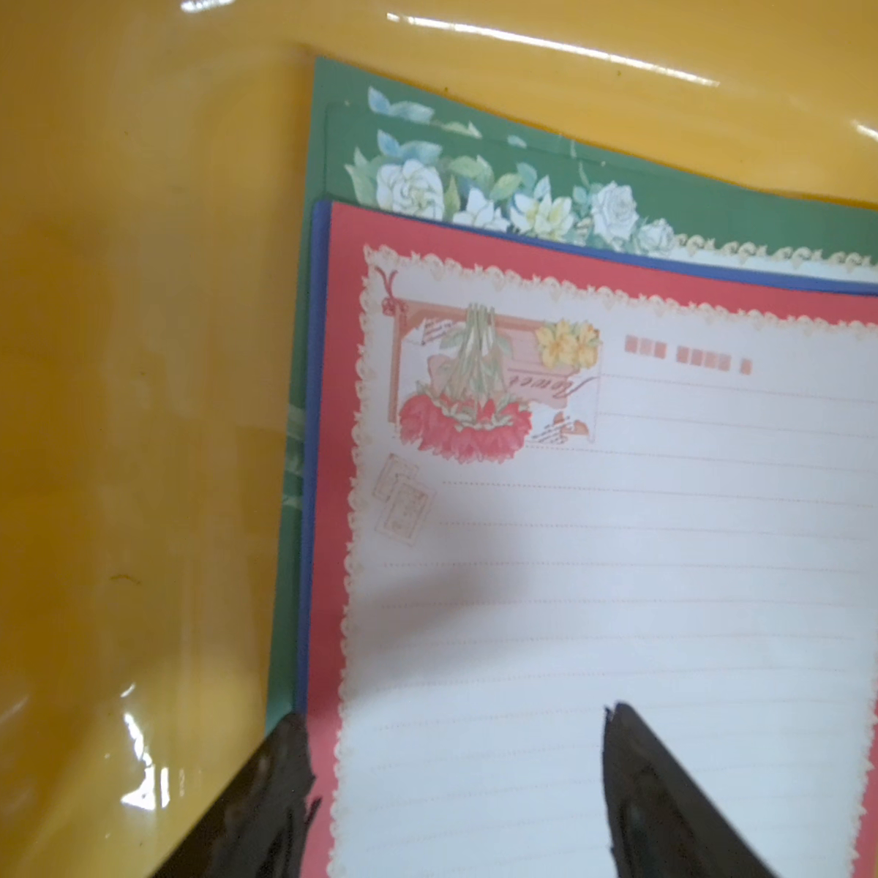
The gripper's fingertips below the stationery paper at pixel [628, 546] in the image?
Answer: Yes
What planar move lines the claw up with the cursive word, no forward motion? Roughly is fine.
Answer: 1 inch to the right, 2 inches up
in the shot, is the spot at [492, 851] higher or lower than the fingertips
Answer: Lower
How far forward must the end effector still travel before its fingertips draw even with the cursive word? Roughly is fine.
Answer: Approximately 2 inches
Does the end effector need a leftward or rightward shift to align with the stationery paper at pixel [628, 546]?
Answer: Right
